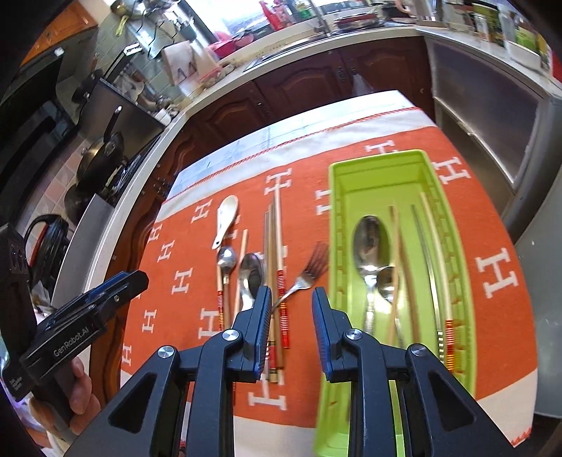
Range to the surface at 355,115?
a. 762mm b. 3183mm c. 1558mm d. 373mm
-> d
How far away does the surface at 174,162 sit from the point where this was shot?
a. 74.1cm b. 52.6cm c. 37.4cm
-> a
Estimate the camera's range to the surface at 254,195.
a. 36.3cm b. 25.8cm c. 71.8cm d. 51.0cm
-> a
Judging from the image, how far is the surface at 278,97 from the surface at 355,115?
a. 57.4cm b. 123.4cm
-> a
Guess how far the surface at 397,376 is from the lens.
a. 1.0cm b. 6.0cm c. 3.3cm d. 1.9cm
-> b
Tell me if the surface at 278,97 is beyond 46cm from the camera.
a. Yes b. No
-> a
